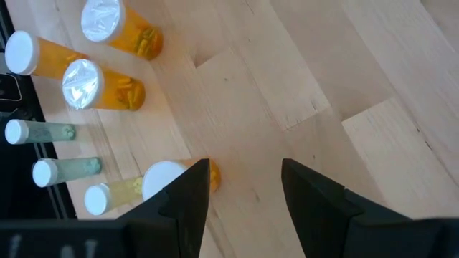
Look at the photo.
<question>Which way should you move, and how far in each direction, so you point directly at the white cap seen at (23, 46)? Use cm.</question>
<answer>Left: 21.9 centimeters; up: 5.3 centimeters</answer>
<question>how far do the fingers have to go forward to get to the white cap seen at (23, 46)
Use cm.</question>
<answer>About 15.2 centimeters</answer>
